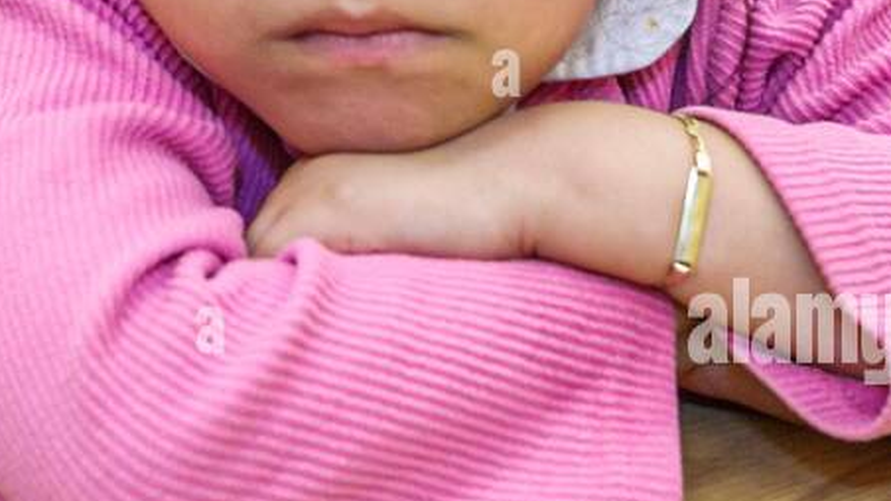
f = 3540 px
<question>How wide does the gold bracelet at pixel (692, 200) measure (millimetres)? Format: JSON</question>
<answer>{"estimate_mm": 7}</answer>
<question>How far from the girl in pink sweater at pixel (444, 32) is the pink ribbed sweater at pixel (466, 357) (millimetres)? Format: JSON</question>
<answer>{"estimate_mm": 99}</answer>
